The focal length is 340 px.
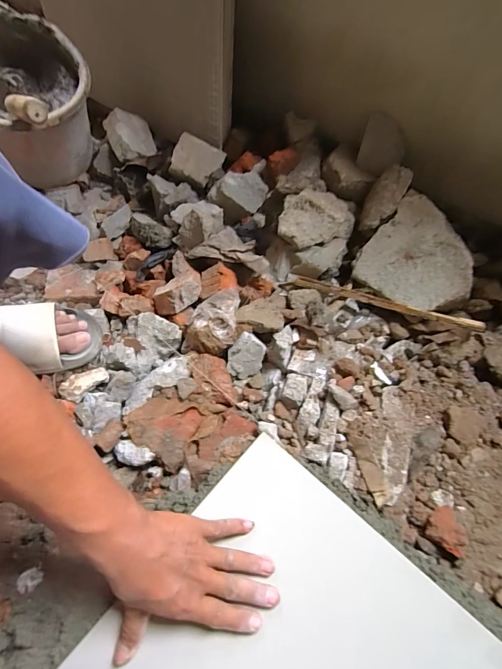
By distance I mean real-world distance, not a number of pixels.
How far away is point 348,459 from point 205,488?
7.09 inches

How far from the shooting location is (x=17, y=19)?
0.603m

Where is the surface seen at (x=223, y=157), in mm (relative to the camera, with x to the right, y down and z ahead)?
(-53, -340, 656)

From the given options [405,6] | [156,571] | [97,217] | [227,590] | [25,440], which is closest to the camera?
[25,440]

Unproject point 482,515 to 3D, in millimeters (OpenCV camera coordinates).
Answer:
(279, 218, 410)

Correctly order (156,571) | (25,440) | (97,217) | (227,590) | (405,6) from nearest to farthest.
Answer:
(25,440) < (156,571) < (227,590) < (405,6) < (97,217)

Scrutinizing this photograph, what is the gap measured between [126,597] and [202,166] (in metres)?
0.654

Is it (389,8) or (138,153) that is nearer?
(389,8)

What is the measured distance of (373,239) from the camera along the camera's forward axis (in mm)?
551

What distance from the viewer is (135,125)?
0.709m

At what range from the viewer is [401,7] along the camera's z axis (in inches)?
17.53

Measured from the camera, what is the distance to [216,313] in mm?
500

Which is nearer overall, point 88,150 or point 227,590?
point 227,590

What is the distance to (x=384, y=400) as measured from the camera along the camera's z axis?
457mm

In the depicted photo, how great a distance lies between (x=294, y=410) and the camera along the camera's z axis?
0.475 m

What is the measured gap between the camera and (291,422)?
463mm

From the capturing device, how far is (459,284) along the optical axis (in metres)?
0.483

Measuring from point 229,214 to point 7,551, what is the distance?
589 millimetres

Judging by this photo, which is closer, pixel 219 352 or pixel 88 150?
pixel 219 352

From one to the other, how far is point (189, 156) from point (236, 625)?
0.709 meters

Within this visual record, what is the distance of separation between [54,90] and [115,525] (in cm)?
73.7

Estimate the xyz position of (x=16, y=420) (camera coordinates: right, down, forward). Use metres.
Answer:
(-0.150, 0.055, 0.218)

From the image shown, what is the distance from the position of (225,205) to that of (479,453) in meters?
0.554
